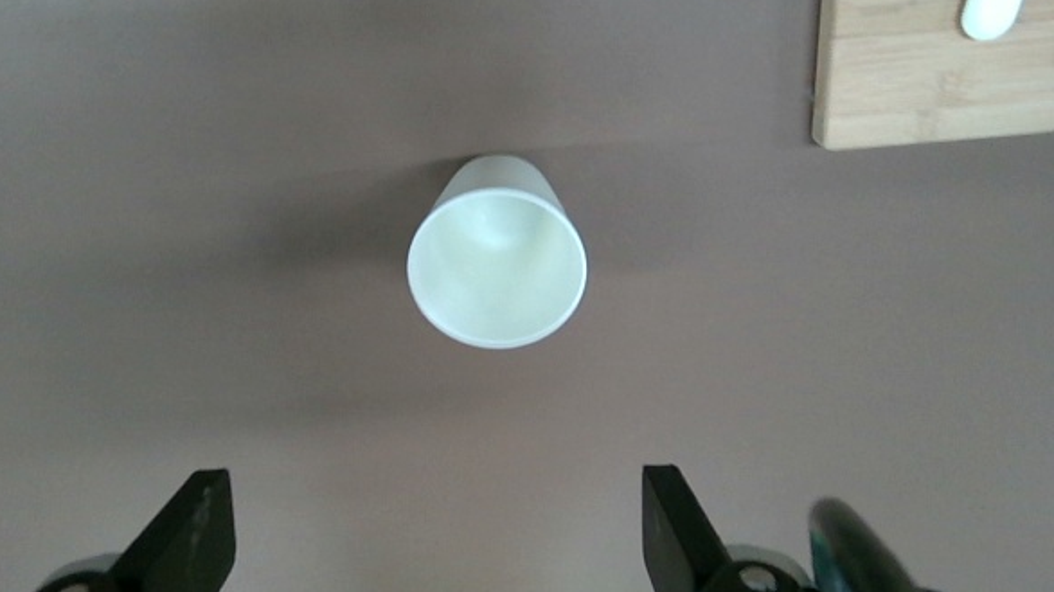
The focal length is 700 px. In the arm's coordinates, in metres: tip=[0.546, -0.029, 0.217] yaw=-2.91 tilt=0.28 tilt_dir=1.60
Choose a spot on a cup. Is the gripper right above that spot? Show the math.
Cup: pixel (497, 261)
Spot straight below the gripper: (480, 178)
Offset right in the picture ~ 0.010 m
Offset up in the picture ~ -0.040 m
Picture right, in the arm's axes = (cos(yaw), sin(yaw)) = (cos(-2.91), sin(-2.91)) = (-0.973, -0.230)
Picture up, in the arm's axes = (-sin(yaw), cos(yaw)) = (0.230, -0.973)
Move = offset right * picture right + offset up * picture up = 0.010 * (-0.973, -0.230) + (-0.040) * (0.230, -0.973) = (-0.019, 0.037) m
New position = tip + move = (0.546, -0.029) + (-0.019, 0.037) = (0.527, 0.008) m
Length of the move = sqrt((-0.019)**2 + 0.037**2) = 0.042 m
Lined up (within 0.02 m)? 0.042 >= 0.02, so no
